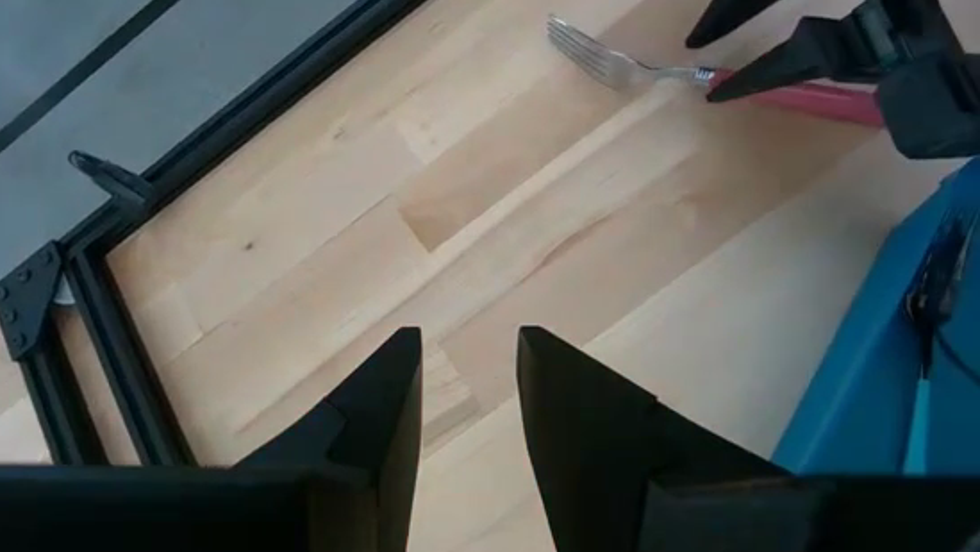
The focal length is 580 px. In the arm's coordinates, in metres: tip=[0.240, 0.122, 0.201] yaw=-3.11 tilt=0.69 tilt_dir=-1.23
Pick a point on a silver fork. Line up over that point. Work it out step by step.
Silver fork: pixel (609, 65)
Where the gripper would land: (532, 400)
Offset right in the image ≈ 0.057 m
Offset up in the image ≈ 0.189 m
Image right, in the arm's axes = (cos(yaw), sin(yaw)) = (cos(-3.11), sin(-3.11)) = (-1.000, -0.032)
Image up, in the arm's axes = (-sin(yaw), cos(yaw)) = (0.032, -1.000)
Move = offset right × image right + offset up × image up = 0.057 × (-1.000, -0.032) + 0.189 × (0.032, -1.000) = (-0.051, -0.191) m
New position = tip + move = (0.240, 0.122) + (-0.051, -0.191) = (0.189, -0.069) m
Length of the move = √((-0.051)² + (-0.191)²) = 0.198 m
Lined up already (within 0.02 m)? 0.198 ≥ 0.02, so no
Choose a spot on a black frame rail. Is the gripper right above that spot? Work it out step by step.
Black frame rail: pixel (74, 258)
Where the gripper would land: (532, 400)
Offset right in the image ≈ -0.301 m
Offset up in the image ≈ 0.096 m
Image right, in the arm's axes = (cos(yaw), sin(yaw)) = (cos(-3.11), sin(-3.11)) = (-1.000, -0.032)
Image up, in the arm's axes = (-sin(yaw), cos(yaw)) = (0.032, -1.000)
Move = offset right × image right + offset up × image up = -0.301 × (-1.000, -0.032) + 0.096 × (0.032, -1.000) = (0.304, -0.086) m
New position = tip + move = (0.240, 0.122) + (0.304, -0.086) = (0.544, 0.036) m
Length of the move = √(0.304² + (-0.086)²) = 0.316 m
Lined up (within 0.02 m)? 0.316 ≥ 0.02, so no
